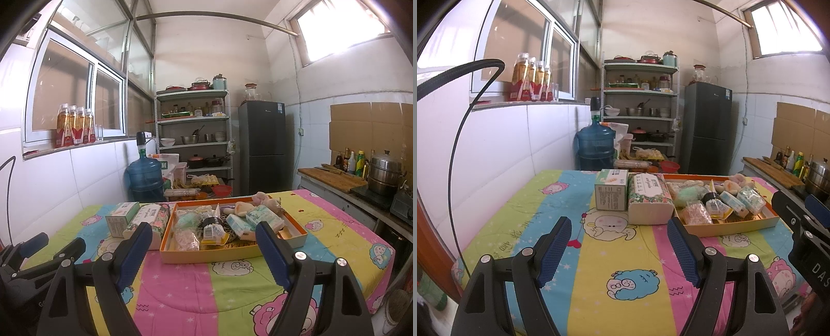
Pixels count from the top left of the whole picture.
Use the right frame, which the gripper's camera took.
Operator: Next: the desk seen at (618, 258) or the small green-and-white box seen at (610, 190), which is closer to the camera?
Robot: The desk is nearer.
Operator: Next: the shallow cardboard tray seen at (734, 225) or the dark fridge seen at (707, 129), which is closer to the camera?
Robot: The shallow cardboard tray is nearer.
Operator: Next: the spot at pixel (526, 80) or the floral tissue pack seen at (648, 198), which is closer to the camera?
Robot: The floral tissue pack seen at (648, 198) is nearer.
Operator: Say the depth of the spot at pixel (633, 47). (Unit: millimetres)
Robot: Approximately 1806 mm.
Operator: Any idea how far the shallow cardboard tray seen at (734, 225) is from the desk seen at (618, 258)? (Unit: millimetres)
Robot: My estimate is 230 mm.
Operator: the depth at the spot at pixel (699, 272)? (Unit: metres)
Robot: The spot at pixel (699, 272) sits about 0.061 m away.
